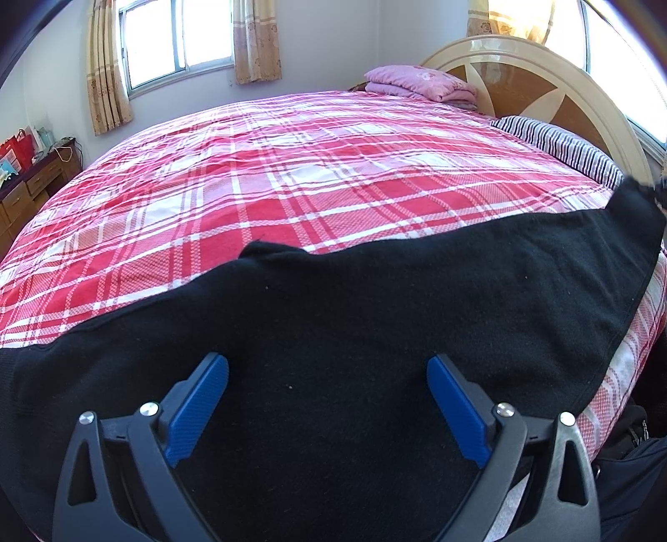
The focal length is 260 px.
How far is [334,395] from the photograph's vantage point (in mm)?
95

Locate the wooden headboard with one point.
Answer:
(542,79)

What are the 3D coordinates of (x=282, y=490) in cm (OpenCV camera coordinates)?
(-1.6, 7.6, 7.0)

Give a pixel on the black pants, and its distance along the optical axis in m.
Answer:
[375,300], 0.119 m

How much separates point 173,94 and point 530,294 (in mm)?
2391

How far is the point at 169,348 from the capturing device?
9.4 centimetres

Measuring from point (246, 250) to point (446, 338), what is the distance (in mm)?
111

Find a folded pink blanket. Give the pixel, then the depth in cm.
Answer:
(417, 81), 88.2 cm

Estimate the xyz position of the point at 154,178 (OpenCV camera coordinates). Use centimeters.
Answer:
(-24.4, -15.1, 28.1)

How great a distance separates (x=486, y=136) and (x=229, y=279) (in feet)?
2.305

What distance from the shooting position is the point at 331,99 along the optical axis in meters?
0.773

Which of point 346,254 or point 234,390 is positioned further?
point 346,254

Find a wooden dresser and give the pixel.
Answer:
[29, 184]

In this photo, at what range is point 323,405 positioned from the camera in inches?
3.64

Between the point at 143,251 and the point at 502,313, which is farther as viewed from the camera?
the point at 143,251

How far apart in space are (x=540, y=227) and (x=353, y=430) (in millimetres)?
229

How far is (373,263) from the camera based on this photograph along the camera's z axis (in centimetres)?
13.0

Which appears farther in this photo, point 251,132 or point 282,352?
point 251,132

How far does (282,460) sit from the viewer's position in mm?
78

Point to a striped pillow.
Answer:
[563,146]

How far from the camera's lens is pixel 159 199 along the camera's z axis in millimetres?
227

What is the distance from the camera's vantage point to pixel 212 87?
1439 millimetres
